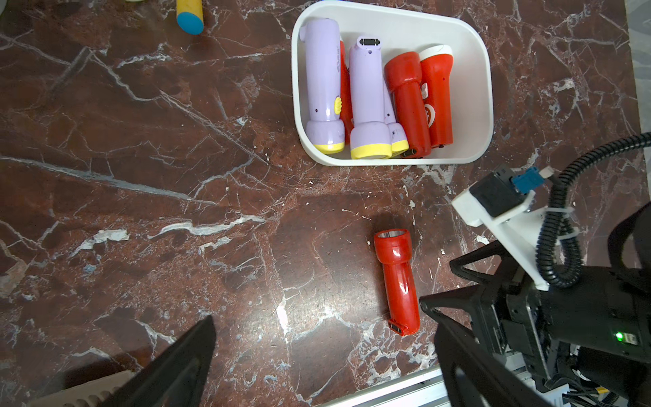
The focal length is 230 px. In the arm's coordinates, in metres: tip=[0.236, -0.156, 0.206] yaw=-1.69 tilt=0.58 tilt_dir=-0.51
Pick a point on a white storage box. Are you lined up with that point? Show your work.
White storage box: at (405, 30)
Spot straight below the gripper: (286, 255)
Offset right in the image ≈ 0.138 m
Offset up in the image ≈ 0.258 m
Image right, in the arm's axes = (cos(yaw), sin(yaw)) = (cos(-1.69), sin(-1.69)) = (-0.119, -0.993)
Image up, in the arm's axes = (-sin(yaw), cos(yaw)) = (0.993, -0.119)
Move = offset right × image right + offset up × image up = 0.138 × (-0.119, -0.993) + 0.258 × (0.993, -0.119) = (0.240, -0.168) m
New position = tip + move = (0.236, -0.156) + (0.240, -0.168) = (0.476, -0.324) m
Distance to move = √(0.240² + (-0.168)²) = 0.293 m
Lined up (within 0.02 m)? 0.293 ≥ 0.02, so no
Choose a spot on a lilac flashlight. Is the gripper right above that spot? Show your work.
Lilac flashlight: at (319, 33)
Spot straight below the gripper: (286, 255)
Offset right in the image ≈ 0.024 m
Offset up in the image ≈ 0.211 m
Image right, in the arm's axes = (cos(yaw), sin(yaw)) = (cos(-1.69), sin(-1.69)) = (-0.119, -0.993)
Image up, in the arm's axes = (-sin(yaw), cos(yaw)) = (0.993, -0.119)
Move = offset right × image right + offset up × image up = 0.024 × (-0.119, -0.993) + 0.211 × (0.993, -0.119) = (0.207, -0.049) m
New position = tip + move = (0.236, -0.156) + (0.207, -0.049) = (0.443, -0.205) m
Distance to move = √(0.207² + (-0.049)²) = 0.213 m
Lined up (within 0.02 m)? 0.213 ≥ 0.02, so no
